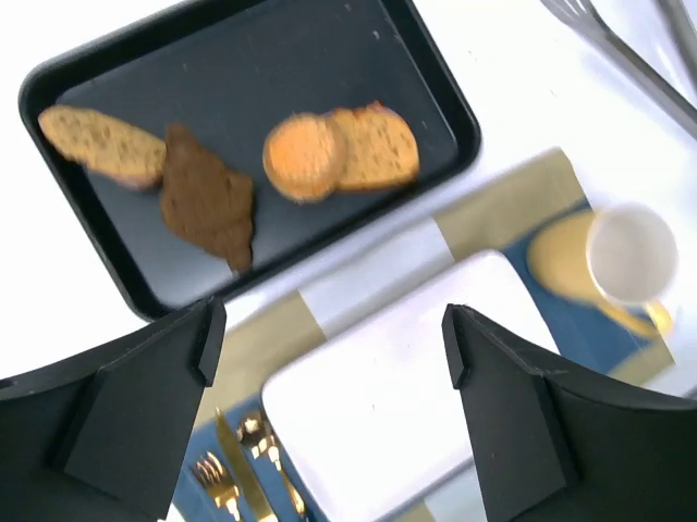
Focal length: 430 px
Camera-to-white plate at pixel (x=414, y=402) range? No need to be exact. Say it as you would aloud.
fifteen inches
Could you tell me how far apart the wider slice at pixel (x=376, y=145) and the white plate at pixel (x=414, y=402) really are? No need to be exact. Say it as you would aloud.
nine inches
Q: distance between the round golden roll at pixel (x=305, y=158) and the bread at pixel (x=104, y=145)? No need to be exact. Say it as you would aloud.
six inches
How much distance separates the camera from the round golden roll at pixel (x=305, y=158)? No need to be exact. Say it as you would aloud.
thirteen inches
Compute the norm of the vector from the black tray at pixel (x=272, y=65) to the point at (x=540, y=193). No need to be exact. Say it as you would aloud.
eleven inches
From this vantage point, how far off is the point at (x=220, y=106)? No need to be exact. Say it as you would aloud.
fifteen inches
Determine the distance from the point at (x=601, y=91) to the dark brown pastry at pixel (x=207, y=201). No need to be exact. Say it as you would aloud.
sixteen inches
